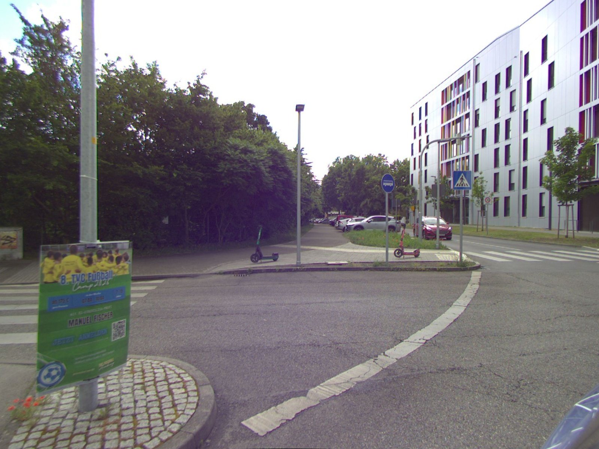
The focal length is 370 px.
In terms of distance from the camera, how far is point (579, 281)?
28.8ft

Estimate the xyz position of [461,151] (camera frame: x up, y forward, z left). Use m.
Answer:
(9.94, 52.95, -22.71)

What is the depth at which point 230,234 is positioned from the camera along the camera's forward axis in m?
20.2

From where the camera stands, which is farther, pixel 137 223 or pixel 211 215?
pixel 211 215

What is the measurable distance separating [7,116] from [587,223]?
1442 inches

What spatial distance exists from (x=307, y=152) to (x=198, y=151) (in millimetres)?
16010

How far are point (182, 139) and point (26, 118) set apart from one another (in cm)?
567

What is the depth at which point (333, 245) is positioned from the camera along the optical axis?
17818 mm

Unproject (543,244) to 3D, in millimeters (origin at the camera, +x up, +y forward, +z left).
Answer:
(-990, 19308, -12359)

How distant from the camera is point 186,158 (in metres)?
17.1

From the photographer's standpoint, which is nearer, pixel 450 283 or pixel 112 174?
pixel 450 283

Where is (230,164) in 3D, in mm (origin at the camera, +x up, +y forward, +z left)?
(2465, 15817, 2964)

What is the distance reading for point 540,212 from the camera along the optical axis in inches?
1434

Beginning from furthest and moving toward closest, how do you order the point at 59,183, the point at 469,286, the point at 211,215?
1. the point at 211,215
2. the point at 59,183
3. the point at 469,286

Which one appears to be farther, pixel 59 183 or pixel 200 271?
pixel 59 183

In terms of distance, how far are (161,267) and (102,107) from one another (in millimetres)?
9951

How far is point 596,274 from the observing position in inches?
387

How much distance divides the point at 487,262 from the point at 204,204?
13743 mm

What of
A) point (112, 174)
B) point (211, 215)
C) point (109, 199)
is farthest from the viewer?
point (211, 215)

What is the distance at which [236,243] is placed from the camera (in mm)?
18998

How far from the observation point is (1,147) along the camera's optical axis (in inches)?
450

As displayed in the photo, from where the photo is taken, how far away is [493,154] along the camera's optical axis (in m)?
45.2

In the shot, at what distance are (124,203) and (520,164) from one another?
131 ft
